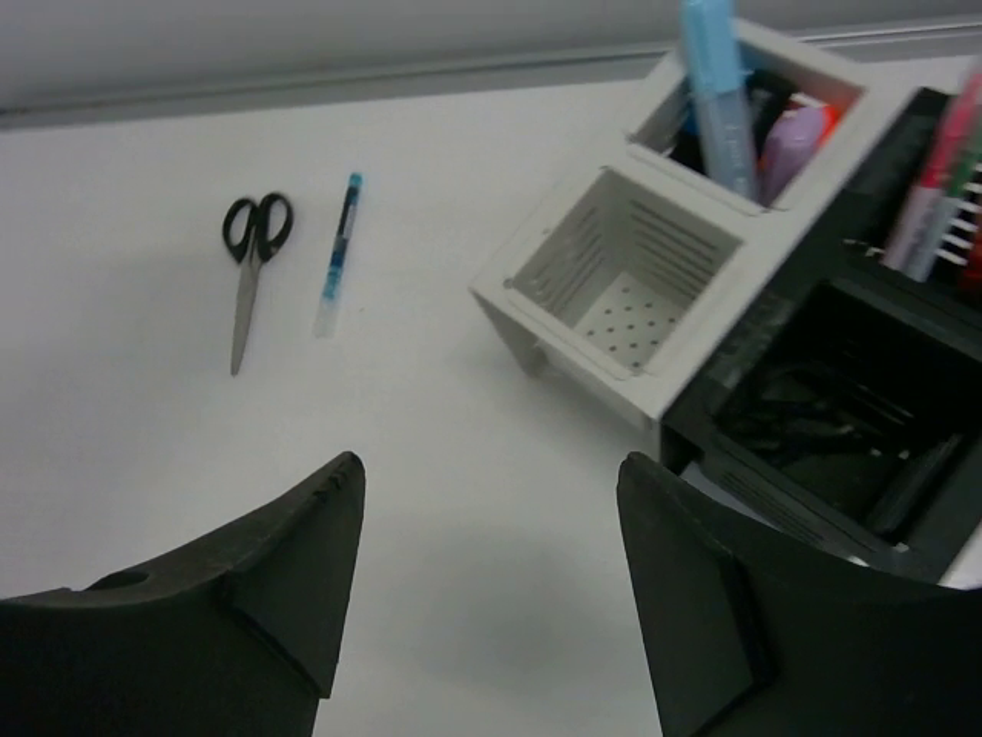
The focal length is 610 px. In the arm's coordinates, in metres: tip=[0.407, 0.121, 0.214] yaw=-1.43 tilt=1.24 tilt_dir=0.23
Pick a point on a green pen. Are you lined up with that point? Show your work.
Green pen: pixel (953, 198)
Going straight down, the gripper lands at: (599, 553)
Error right in the picture ≈ 0.175 m
Error up in the picture ≈ 0.129 m
Picture right, in the arm's axes = (cos(yaw), sin(yaw)) = (cos(-1.43), sin(-1.43)) = (0.140, -0.990)
Picture up, in the arm's axes = (-sin(yaw), cos(yaw)) = (0.990, 0.140)
Move = error right × picture right + error up × picture up = 0.175 × (0.140, -0.990) + 0.129 × (0.990, 0.140) = (0.152, -0.155) m
New position = tip + move = (0.407, 0.121) + (0.152, -0.155) = (0.559, -0.034) m
Length of the move = √(0.152² + (-0.155)²) = 0.217 m
Lined up (within 0.02 m)? 0.217 ≥ 0.02, so no
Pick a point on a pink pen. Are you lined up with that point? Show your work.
Pink pen: pixel (956, 126)
Going straight down, the gripper lands at: (599, 553)
Error right in the picture ≈ 0.173 m
Error up in the picture ≈ 0.148 m
Picture right, in the arm's axes = (cos(yaw), sin(yaw)) = (cos(-1.43), sin(-1.43)) = (0.140, -0.990)
Picture up, in the arm's axes = (-sin(yaw), cos(yaw)) = (0.990, 0.140)
Move = error right × picture right + error up × picture up = 0.173 × (0.140, -0.990) + 0.148 × (0.990, 0.140) = (0.171, -0.151) m
New position = tip + move = (0.407, 0.121) + (0.171, -0.151) = (0.578, -0.030) m
Length of the move = √(0.171² + (-0.151)²) = 0.228 m
Lined up (within 0.02 m)? 0.228 ≥ 0.02, so no
